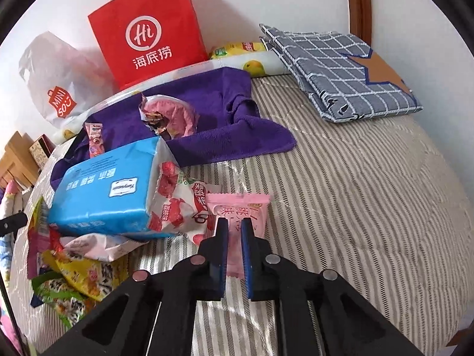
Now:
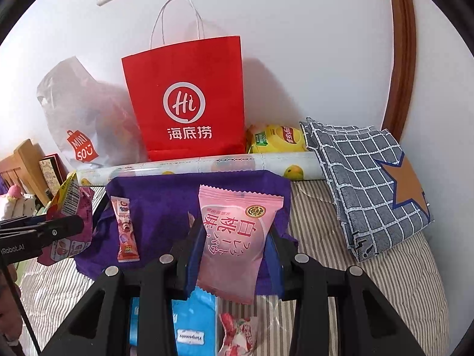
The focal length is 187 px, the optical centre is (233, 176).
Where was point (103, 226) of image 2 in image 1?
[80, 153]
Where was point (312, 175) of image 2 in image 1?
[273, 69]
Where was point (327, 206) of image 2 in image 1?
[293, 90]
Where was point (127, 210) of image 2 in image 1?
[99, 129]
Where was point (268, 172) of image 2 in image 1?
[226, 68]
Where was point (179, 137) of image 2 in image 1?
[144, 64]
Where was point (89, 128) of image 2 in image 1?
[66, 79]
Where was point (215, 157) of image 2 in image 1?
[176, 69]
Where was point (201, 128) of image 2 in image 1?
[161, 50]
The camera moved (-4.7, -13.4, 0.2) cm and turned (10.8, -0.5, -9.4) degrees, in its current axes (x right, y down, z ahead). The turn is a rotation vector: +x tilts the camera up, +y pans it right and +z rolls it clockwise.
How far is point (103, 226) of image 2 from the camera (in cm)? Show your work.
In image 1: (80, 153)
Lens distortion: too large to triangulate
Depth ≈ 27.8 cm
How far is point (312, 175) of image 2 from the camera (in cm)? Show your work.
In image 1: (273, 69)
Lens distortion: too large to triangulate
Depth ≈ 35.4 cm
